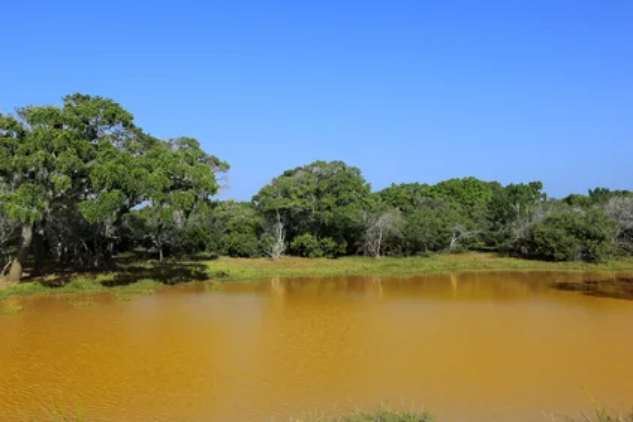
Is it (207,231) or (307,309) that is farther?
(207,231)

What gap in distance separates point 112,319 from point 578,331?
12.1 meters

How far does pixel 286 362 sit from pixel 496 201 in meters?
32.3

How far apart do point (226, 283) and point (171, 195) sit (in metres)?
5.73

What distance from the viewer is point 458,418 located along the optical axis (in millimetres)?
8338

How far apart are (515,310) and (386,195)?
84.6ft

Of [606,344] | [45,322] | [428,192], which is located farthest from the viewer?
[428,192]

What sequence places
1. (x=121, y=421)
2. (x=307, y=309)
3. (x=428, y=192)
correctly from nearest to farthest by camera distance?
1. (x=121, y=421)
2. (x=307, y=309)
3. (x=428, y=192)

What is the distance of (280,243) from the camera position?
112 feet

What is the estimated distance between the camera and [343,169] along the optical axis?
36180 mm

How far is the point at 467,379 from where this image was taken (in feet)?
34.3

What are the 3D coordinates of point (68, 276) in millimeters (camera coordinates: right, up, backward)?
(-9955, -2605, -23502)

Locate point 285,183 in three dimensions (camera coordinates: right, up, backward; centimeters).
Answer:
(-184, 162, -3422)

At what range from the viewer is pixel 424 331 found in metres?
14.8

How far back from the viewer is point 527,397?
9.40m

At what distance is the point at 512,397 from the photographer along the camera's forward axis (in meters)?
9.40

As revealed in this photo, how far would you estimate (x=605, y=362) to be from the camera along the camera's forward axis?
1161cm

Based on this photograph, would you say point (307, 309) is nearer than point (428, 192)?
Yes

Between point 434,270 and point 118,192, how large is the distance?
16556mm

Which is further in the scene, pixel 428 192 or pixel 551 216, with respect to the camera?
pixel 428 192

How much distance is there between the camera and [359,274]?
93.0 feet

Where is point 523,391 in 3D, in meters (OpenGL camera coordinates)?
(3.36, -2.93, -9.74)

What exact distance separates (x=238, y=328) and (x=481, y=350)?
19.8 ft
